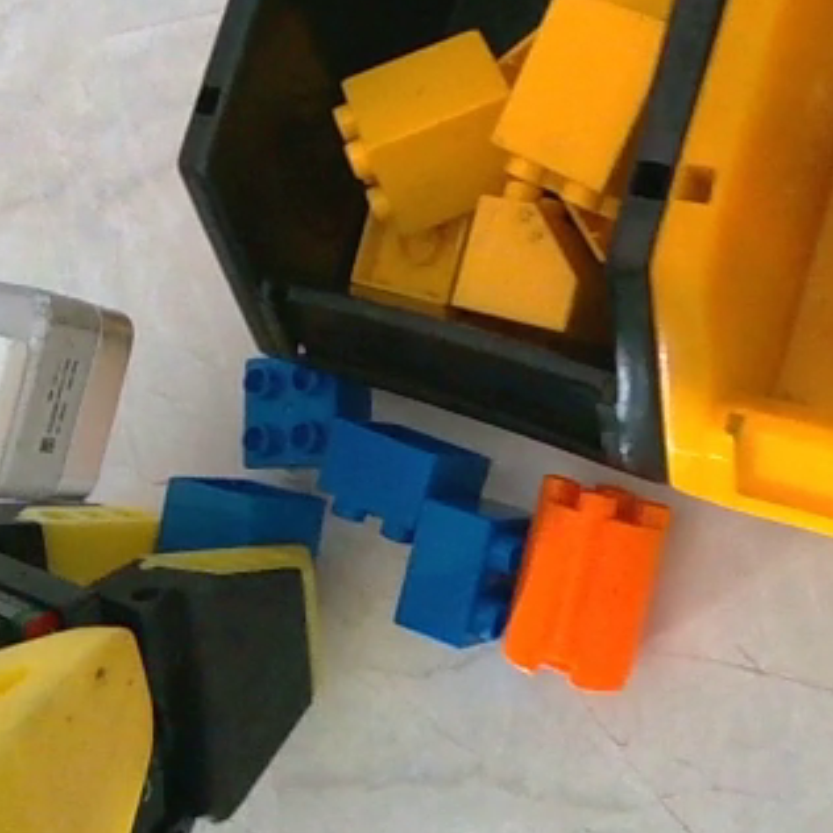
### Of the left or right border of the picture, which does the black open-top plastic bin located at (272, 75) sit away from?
Right

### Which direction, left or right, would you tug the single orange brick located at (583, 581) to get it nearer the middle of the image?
Left

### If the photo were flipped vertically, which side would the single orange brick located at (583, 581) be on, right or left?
Right

